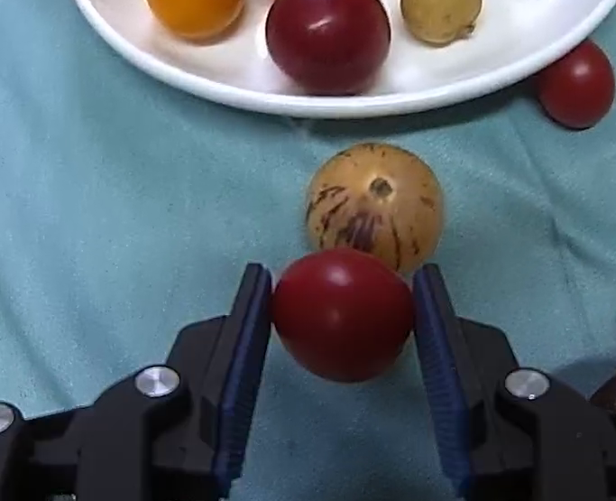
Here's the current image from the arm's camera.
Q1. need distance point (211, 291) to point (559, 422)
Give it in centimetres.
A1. 13 cm.

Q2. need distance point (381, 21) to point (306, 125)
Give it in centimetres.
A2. 5 cm.

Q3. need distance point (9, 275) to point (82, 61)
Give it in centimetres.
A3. 9 cm.

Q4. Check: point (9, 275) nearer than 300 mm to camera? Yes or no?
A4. Yes.

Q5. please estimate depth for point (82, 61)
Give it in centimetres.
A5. 21 cm.

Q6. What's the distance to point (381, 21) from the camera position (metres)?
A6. 0.16 m.

